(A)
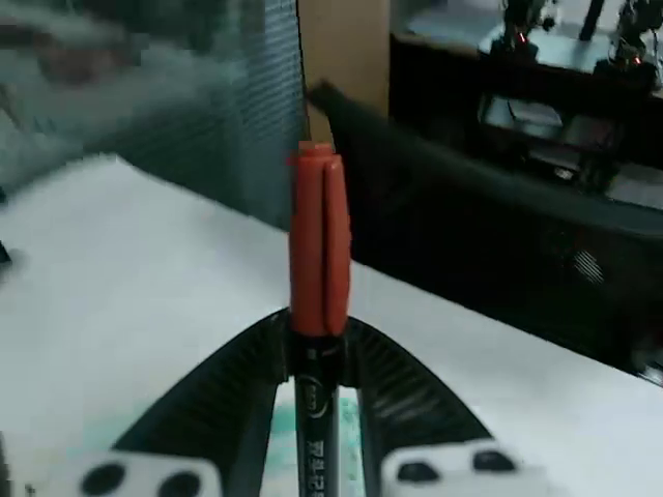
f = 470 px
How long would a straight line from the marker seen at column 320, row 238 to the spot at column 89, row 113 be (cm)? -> 81.2 cm
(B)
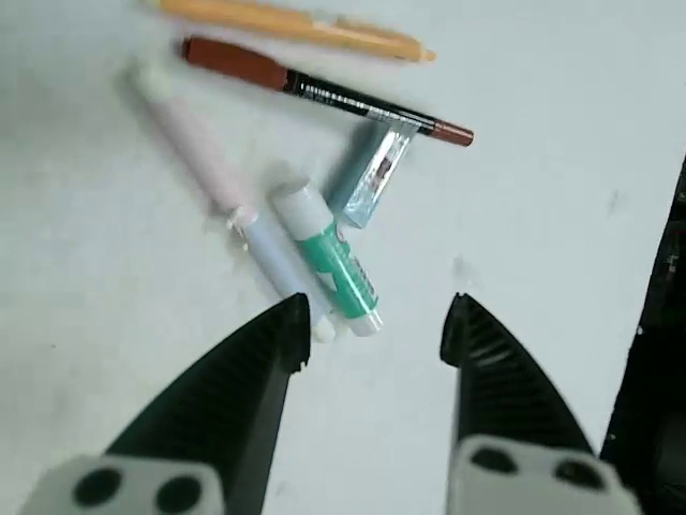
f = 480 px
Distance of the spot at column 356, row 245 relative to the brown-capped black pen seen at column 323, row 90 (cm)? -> 8.3 cm
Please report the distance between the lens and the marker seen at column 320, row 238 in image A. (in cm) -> 11.3 cm
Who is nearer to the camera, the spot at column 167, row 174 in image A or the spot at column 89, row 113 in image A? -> the spot at column 89, row 113 in image A
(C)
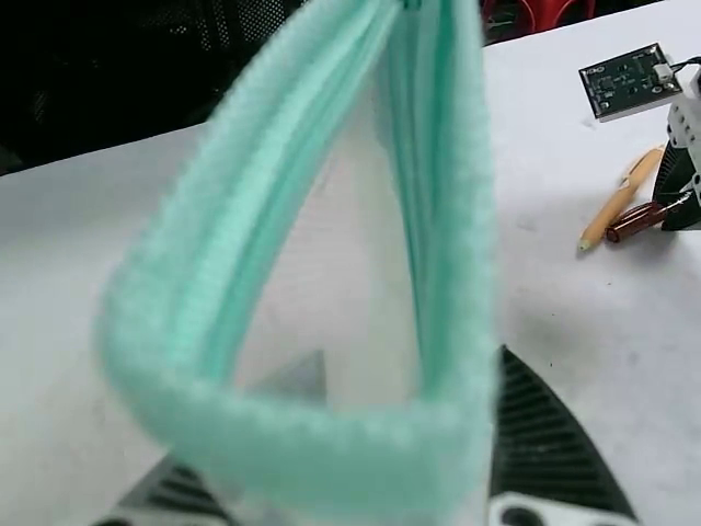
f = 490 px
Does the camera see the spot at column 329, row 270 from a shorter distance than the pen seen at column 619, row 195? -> yep
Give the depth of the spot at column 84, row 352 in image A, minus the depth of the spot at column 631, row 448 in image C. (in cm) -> 24.7 cm
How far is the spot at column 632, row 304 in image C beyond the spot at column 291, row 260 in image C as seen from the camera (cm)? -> 6.1 cm
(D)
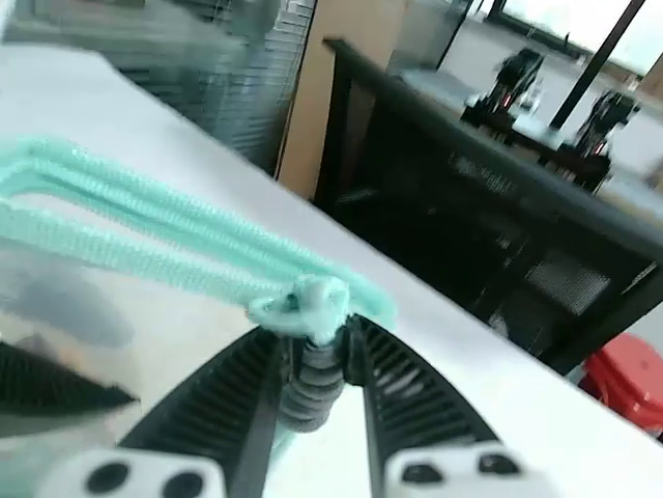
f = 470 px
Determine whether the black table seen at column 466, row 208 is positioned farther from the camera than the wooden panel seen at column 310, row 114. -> nope
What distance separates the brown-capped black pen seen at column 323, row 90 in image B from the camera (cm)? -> 21.8 cm
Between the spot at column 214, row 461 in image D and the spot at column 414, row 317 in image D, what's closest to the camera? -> the spot at column 214, row 461 in image D
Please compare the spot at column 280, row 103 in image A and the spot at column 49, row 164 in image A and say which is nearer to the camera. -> the spot at column 49, row 164 in image A
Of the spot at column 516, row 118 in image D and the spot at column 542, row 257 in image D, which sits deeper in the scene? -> the spot at column 516, row 118 in image D
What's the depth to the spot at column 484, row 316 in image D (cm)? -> 60.9 cm
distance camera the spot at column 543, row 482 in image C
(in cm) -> 6.0 cm
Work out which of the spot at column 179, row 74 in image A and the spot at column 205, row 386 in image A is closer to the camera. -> the spot at column 205, row 386 in image A
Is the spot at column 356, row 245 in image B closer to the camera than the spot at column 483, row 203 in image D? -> yep
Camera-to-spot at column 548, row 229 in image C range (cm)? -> 34.6 cm
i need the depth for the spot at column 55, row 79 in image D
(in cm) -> 61.1 cm
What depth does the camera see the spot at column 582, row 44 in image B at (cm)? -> 37.3 cm
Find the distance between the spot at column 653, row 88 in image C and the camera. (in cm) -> 23.7 cm
